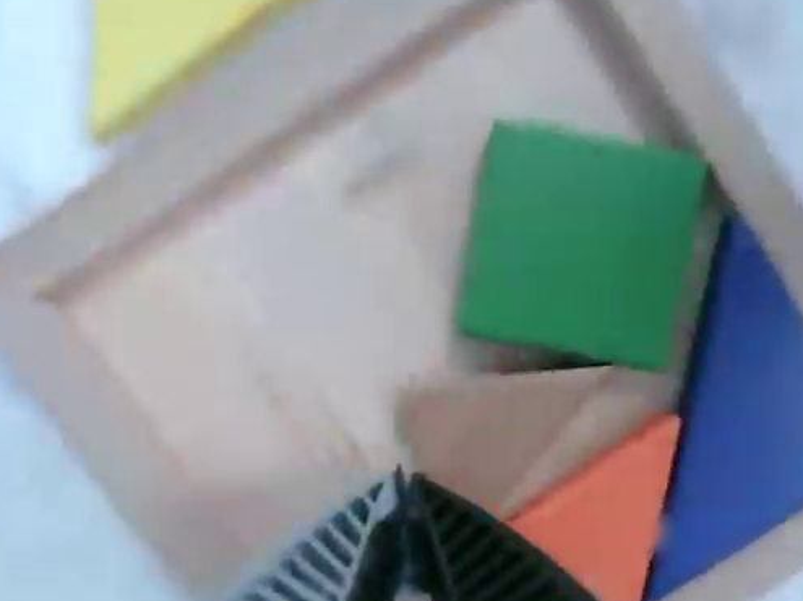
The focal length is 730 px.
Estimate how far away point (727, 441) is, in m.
0.122
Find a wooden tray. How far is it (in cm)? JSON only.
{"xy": [218, 316], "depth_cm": 12.4}
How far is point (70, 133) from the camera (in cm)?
12.3
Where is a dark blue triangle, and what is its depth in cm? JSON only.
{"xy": [777, 434], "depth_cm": 12.2}
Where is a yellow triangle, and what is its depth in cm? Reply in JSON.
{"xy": [161, 26], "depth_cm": 11.5}
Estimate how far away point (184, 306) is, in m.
0.124
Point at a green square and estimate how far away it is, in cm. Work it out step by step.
Position in the image: (583, 221)
Opposite edges: (471, 223), (688, 265)
Size in pixels = √((688 − 471)² + (265 − 223)²) = 221 px
True size ≈ 3.6 cm
Depth = focal length × true size / size in pixels = 730 × 3.6 / 221 = 11.9 cm
